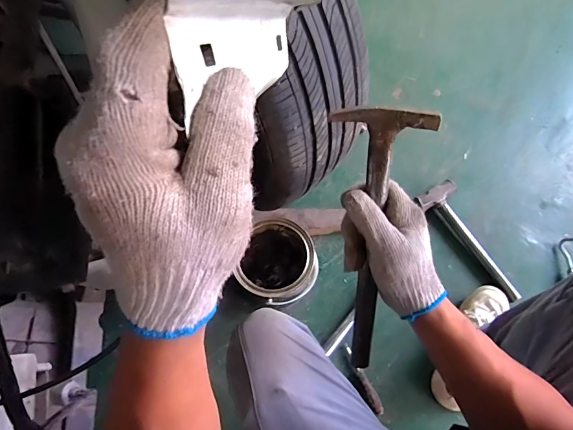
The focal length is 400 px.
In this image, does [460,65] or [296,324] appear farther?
[460,65]

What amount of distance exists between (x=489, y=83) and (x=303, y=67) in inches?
34.92

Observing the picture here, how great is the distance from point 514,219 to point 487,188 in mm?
100

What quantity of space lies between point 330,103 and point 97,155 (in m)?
0.45

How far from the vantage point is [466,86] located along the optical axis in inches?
43.91

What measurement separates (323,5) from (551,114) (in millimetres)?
950

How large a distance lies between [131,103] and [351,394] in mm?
560

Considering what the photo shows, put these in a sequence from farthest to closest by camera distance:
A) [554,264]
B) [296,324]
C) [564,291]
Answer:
[554,264], [296,324], [564,291]

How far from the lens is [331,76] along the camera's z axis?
530mm

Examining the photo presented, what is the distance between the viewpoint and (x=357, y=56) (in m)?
0.55

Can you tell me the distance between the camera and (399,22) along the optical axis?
1136 mm

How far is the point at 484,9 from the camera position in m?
1.23

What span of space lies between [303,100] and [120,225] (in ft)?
1.30

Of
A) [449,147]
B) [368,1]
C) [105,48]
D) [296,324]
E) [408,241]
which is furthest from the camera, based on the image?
[368,1]

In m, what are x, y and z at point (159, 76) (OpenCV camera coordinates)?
(-0.050, -0.054, 0.159)

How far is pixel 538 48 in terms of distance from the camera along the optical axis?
1.17 metres

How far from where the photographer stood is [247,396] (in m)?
0.59

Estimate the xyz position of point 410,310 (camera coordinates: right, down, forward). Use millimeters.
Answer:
(119, 92, 373)

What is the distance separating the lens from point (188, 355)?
0.22 m

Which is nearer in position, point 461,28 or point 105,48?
point 105,48

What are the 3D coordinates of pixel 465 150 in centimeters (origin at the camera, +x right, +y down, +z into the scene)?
(48.0, -17.3, 103.6)

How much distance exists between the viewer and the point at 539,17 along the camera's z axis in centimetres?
121.5
